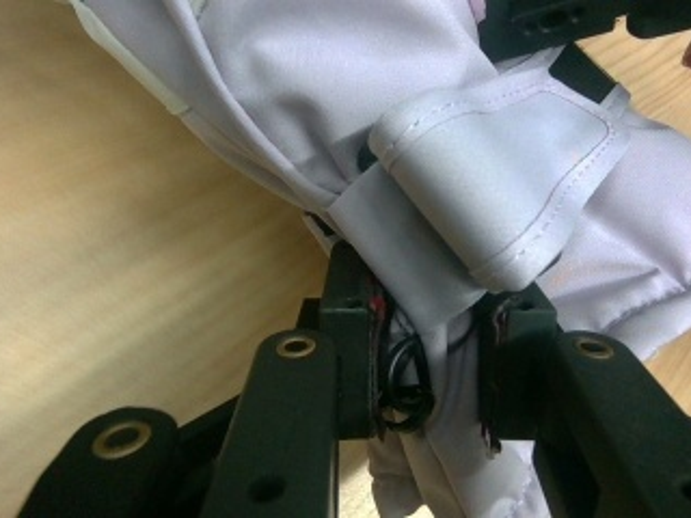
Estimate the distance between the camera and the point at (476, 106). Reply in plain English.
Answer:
Depth: 8.0 centimetres.
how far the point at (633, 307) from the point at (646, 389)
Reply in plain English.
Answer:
Looks like 4.2 centimetres.
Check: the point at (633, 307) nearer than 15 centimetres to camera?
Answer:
Yes
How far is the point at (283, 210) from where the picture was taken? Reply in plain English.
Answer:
The depth is 15.9 centimetres.
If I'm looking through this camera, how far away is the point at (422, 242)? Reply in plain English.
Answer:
Estimated at 8.2 centimetres.
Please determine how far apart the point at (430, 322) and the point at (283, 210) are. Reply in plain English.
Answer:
The distance is about 8.8 centimetres.
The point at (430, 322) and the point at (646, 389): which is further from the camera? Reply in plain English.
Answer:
The point at (430, 322) lies farther out.
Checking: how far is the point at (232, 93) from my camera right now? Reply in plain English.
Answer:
About 8.5 centimetres from the camera.
